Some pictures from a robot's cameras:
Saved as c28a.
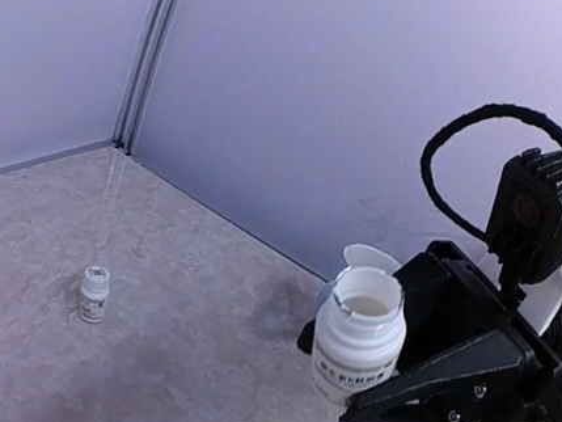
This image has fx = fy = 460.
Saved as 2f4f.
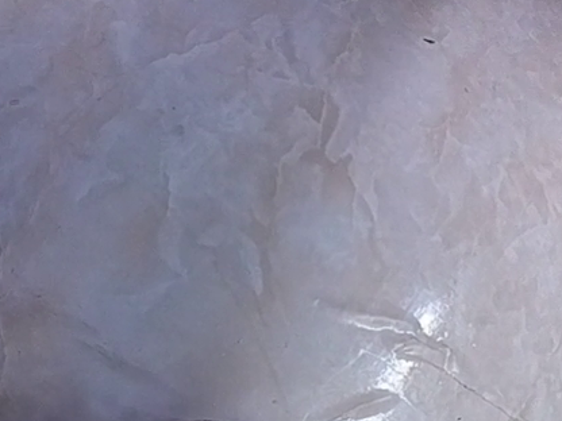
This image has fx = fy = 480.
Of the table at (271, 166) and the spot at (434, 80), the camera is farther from the spot at (434, 80).
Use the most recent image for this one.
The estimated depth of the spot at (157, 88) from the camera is 16.5 centimeters.
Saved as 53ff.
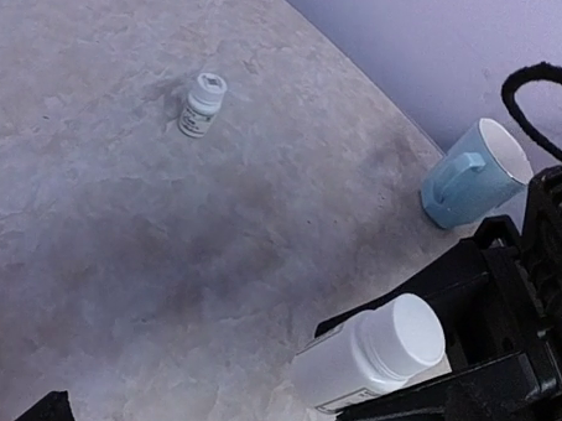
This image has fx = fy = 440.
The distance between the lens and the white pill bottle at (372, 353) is 14.1 centimeters.
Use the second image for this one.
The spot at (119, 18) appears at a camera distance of 17.1 centimeters.
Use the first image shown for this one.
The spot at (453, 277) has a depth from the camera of 21.5 centimeters.
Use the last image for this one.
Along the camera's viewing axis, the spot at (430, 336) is 14.3 centimeters out.
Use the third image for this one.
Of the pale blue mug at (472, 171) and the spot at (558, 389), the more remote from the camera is the pale blue mug at (472, 171).
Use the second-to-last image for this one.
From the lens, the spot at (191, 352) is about 14.0 centimeters away.
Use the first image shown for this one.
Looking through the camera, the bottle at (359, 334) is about 15.0 centimeters away.
